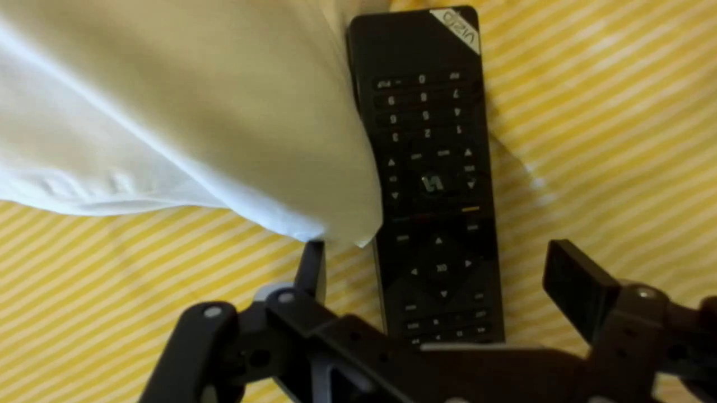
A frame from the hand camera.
d_depth(point [135, 307], the silvery corner label located at [458, 29])	3.9cm
the white cloth pillow located at [251, 129] → point [378, 363] length	8.7cm
the key located at [442, 268] camera range	18.1cm
sensor-to-slim black oblong remote control located at [431, 174] distance	17.6cm
closest between the white cloth pillow located at [251, 129] and the yellow-and-white striped sheet located at [605, 129]	the white cloth pillow
point [581, 263] distance from lens	13.4cm
